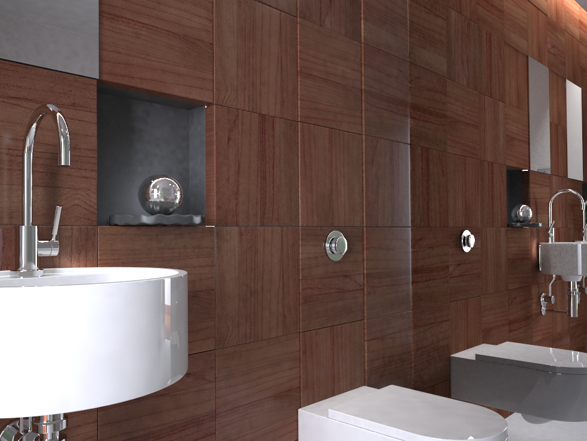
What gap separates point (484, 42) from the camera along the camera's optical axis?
1.84 meters

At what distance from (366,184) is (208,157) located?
0.64 metres

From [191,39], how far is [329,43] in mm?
544

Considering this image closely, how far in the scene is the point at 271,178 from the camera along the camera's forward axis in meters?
1.52

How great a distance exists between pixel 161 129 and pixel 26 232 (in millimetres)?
515

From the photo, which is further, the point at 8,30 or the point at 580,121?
the point at 580,121

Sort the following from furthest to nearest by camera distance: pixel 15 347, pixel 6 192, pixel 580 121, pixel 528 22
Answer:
1. pixel 528 22
2. pixel 580 121
3. pixel 6 192
4. pixel 15 347

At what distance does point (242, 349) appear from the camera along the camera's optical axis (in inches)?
56.3

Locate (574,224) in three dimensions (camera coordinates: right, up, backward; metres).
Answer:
(0.86, -0.01, -1.63)

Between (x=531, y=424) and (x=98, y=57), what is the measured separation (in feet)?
5.46

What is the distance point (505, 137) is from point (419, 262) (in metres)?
0.54

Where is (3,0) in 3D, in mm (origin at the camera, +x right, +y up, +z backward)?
(-557, 422, -1016)

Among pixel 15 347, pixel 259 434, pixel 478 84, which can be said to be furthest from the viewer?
pixel 478 84

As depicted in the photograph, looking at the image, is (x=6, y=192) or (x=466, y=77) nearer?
(x=6, y=192)

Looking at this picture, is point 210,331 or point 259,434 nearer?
point 210,331

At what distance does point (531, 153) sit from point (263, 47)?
924 millimetres

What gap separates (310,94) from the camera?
1642mm

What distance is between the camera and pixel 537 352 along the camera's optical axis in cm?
170

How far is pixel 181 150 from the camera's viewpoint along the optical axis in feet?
4.72

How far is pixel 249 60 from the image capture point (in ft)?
4.83

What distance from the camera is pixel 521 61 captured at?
1746 mm

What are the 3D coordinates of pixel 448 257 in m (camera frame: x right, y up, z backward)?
(0.56, -0.13, -1.92)

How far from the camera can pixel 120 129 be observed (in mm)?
1313
